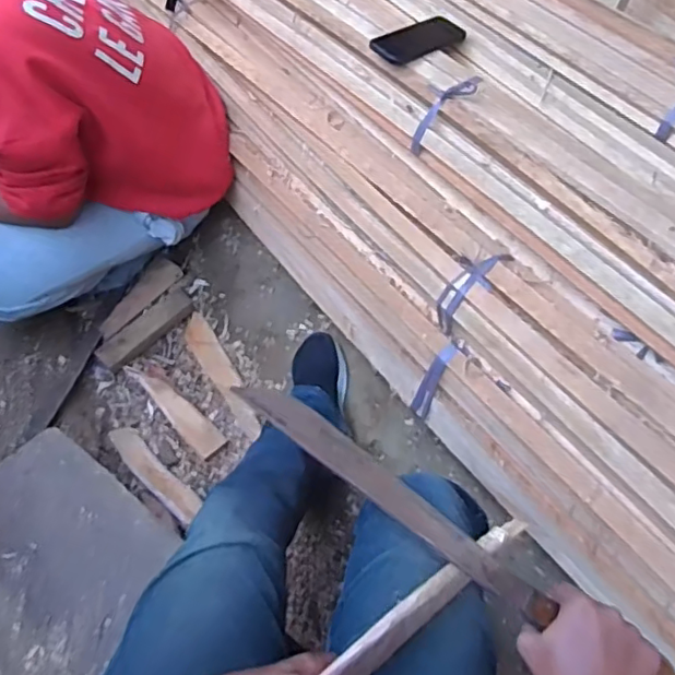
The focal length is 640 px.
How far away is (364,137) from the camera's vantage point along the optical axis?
116.2cm

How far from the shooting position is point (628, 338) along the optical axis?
90.3cm

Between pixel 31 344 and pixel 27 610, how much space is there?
0.57 m

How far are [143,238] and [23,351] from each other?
346mm

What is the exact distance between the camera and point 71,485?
1.01m

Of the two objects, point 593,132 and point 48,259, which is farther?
point 48,259

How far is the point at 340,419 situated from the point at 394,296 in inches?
10.37

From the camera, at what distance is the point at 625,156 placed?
0.94 m

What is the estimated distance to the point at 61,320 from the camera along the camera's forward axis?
4.408ft

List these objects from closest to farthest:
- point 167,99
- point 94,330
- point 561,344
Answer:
point 561,344 < point 167,99 < point 94,330

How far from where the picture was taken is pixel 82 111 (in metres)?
0.97

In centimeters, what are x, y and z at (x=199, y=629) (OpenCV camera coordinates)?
(-13.8, 28.8, 64.8)

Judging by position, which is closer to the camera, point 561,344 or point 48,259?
point 561,344

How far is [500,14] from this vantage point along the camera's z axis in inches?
44.43

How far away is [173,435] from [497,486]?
2.058 ft

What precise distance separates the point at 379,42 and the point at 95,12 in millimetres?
478

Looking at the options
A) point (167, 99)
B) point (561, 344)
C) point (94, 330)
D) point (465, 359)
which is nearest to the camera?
point (561, 344)

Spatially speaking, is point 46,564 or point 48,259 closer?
point 46,564

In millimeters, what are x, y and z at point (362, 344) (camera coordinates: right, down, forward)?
(42, 11, 1133)

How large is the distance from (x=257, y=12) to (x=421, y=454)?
0.95 meters

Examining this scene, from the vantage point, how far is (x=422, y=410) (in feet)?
3.52

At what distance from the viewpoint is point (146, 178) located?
1.17 metres

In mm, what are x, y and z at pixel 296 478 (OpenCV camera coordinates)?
(-57, 191, 882)
